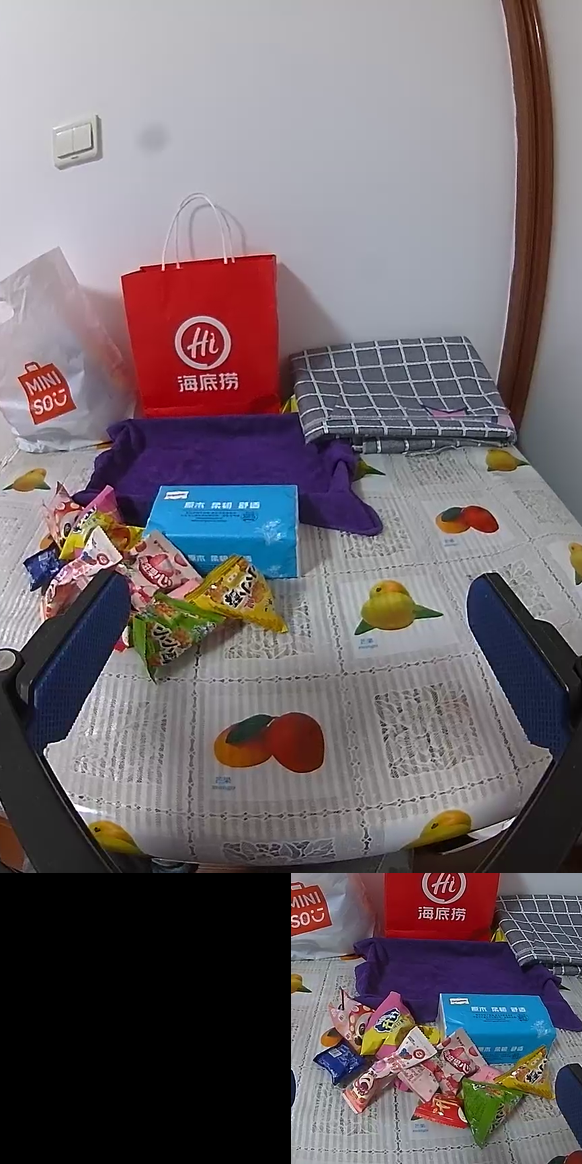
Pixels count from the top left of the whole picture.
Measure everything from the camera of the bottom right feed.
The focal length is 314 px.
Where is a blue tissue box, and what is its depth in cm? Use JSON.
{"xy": [494, 1032], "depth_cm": 38.7}
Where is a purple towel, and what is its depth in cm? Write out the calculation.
Position in the image: (442, 974)
Edge pixels: (355, 976), (559, 988)
Span in pixels = sqrt((559 - 355)^2 + (988 - 976)^2) = 204 px
Real span: about 35.8 cm
Distance from the camera = focal length * real span / span in pixels = 314 * 35.8 / 204 = 55.1 cm
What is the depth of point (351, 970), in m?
0.582
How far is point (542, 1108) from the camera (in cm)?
34.4
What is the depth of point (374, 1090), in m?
0.341
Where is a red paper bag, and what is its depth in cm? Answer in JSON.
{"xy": [443, 888], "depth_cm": 58.9}
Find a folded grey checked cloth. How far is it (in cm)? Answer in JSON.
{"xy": [566, 933], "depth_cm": 67.3}
